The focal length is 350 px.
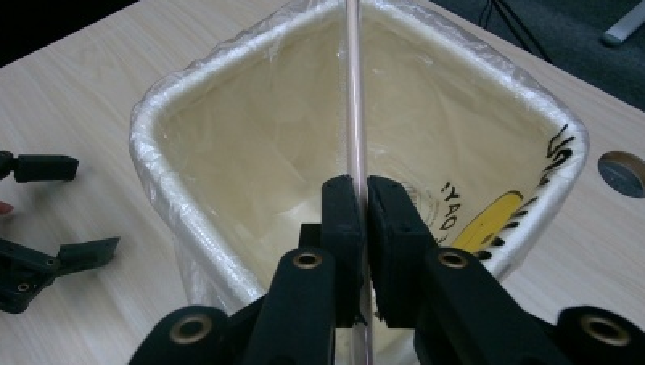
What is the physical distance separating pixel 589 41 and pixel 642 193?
4.511 feet

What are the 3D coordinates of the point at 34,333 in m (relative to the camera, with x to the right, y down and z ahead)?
(-0.206, 0.108, 0.253)

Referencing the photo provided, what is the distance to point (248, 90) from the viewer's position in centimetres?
19.6

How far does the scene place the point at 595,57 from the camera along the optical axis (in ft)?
4.183

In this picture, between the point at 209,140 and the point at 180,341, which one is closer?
the point at 180,341

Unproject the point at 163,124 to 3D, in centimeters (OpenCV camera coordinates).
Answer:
(-7.3, -2.6, 16.1)

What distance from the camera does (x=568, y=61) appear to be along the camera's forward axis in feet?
4.159

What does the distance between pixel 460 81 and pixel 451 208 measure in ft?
0.335

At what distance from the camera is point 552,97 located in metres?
0.157

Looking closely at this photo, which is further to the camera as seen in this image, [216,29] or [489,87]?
[216,29]

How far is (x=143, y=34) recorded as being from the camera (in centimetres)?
41.1

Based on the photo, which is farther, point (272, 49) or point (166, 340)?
point (272, 49)

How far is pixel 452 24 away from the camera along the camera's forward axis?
184mm

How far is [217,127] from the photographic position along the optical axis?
196 millimetres

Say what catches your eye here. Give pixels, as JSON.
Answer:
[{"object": "clear plastic bag", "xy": [161, 188]}]

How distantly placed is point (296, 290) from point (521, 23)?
1.647 metres

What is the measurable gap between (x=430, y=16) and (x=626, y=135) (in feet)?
0.909

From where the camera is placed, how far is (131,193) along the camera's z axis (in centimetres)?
30.8
